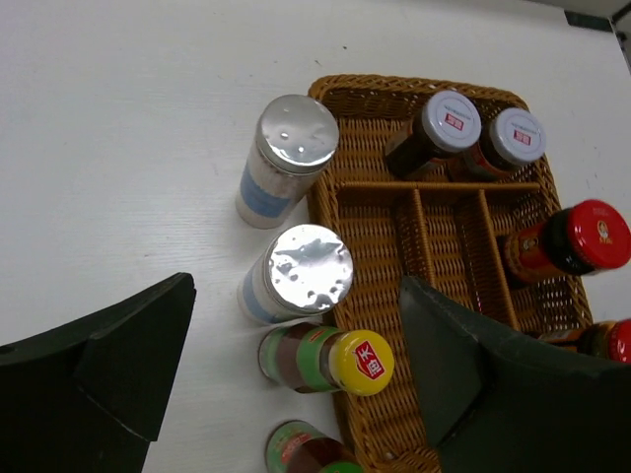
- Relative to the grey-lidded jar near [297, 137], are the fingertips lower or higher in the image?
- lower
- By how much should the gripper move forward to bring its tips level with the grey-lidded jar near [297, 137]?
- 5.6 inches
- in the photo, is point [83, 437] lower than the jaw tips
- yes
